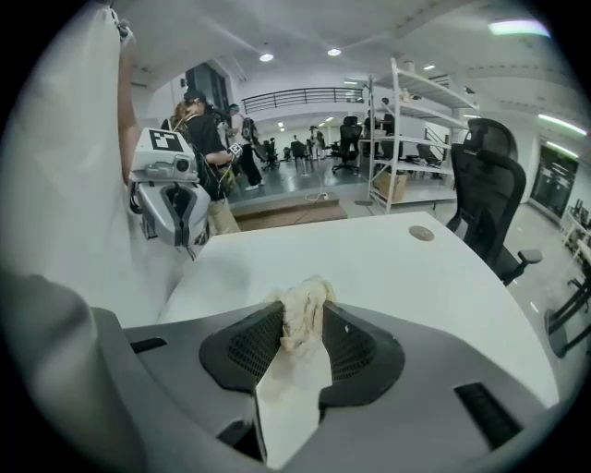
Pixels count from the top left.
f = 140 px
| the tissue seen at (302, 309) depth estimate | 10.6 centimeters |
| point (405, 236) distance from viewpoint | 25.6 centimeters |
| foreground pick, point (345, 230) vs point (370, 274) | Point (370, 274) |
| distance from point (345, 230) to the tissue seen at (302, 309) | 23.1 centimeters |
